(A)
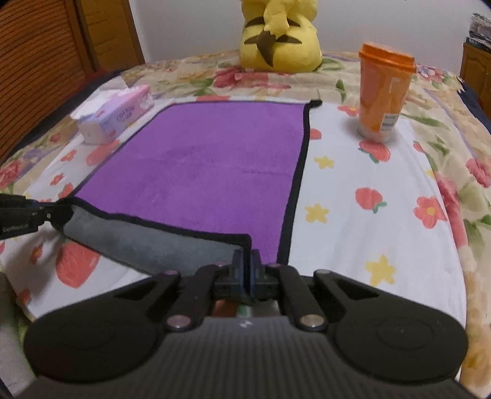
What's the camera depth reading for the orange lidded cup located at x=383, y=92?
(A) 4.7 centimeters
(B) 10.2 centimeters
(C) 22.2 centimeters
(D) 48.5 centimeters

(C) 22.2 centimeters

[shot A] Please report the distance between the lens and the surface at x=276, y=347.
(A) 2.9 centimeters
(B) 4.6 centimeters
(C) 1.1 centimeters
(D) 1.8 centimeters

(B) 4.6 centimeters

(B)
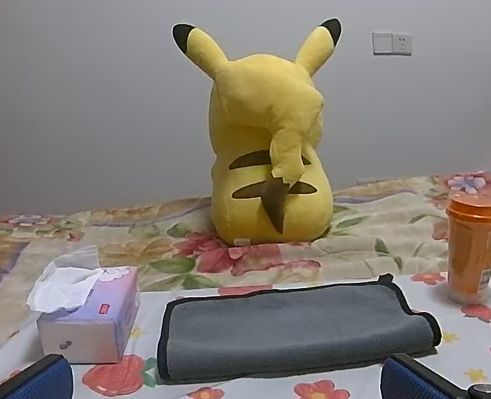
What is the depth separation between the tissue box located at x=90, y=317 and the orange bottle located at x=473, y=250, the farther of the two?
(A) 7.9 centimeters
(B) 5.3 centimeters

(A) 7.9 centimeters

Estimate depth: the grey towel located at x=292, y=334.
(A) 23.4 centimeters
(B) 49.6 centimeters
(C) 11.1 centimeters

(B) 49.6 centimeters

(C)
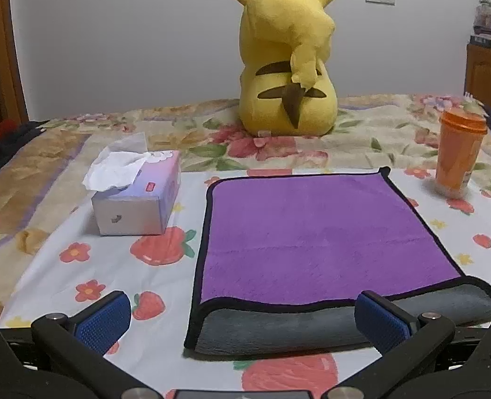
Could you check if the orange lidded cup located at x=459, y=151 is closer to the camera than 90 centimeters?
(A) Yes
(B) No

(A) Yes

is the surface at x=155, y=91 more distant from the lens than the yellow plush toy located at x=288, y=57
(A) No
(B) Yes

(B) Yes

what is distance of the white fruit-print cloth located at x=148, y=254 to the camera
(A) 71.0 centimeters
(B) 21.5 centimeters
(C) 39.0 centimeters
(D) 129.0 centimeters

(C) 39.0 centimeters

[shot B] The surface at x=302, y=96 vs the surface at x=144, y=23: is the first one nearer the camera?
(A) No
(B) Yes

(B) Yes

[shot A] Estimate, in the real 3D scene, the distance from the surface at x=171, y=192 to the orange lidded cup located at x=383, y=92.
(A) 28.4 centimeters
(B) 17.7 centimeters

(A) 28.4 centimeters

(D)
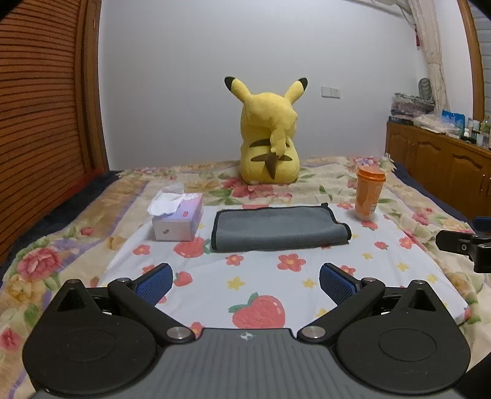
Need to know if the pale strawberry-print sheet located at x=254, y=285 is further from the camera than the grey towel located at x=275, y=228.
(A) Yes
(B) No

(B) No

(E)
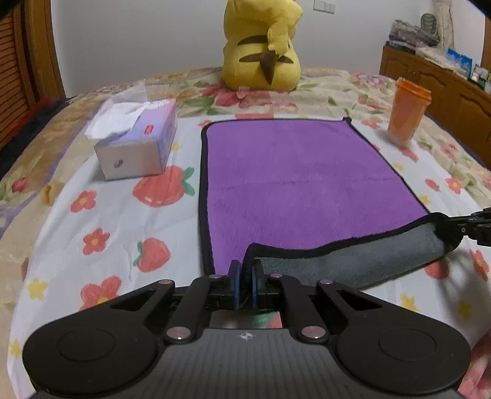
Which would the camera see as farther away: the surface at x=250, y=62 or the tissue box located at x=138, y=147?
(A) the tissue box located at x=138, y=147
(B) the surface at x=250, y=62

(B) the surface at x=250, y=62

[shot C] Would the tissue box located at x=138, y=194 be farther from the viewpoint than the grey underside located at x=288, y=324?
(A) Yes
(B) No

(A) Yes

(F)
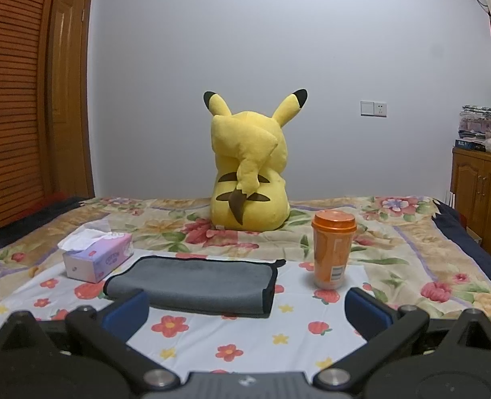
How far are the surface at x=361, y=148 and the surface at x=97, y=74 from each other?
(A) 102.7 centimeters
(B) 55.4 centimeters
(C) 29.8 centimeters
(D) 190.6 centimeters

(D) 190.6 centimeters

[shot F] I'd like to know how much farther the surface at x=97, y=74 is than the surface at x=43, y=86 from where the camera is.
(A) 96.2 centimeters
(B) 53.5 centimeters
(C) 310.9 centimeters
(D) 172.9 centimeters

(A) 96.2 centimeters

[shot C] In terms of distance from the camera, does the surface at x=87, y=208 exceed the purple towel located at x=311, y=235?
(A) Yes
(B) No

(A) Yes

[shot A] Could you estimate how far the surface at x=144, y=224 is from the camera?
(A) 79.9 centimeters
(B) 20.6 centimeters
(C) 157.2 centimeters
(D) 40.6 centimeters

(B) 20.6 centimeters

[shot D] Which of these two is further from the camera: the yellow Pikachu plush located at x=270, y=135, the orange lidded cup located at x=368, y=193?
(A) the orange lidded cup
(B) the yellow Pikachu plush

(B) the yellow Pikachu plush

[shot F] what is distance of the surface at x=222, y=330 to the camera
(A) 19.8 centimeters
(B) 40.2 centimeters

(B) 40.2 centimeters

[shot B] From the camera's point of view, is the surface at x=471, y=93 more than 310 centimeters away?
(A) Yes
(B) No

(B) No

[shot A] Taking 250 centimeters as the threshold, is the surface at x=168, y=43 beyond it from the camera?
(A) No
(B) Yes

(A) No

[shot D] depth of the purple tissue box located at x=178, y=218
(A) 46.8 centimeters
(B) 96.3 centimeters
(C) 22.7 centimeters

(A) 46.8 centimeters

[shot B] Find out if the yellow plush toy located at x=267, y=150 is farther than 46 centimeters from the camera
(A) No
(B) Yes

(B) Yes

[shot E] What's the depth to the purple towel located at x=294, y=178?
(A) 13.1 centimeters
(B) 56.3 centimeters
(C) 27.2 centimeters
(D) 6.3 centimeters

(C) 27.2 centimeters

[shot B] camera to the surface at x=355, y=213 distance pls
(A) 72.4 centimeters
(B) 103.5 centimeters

(B) 103.5 centimeters

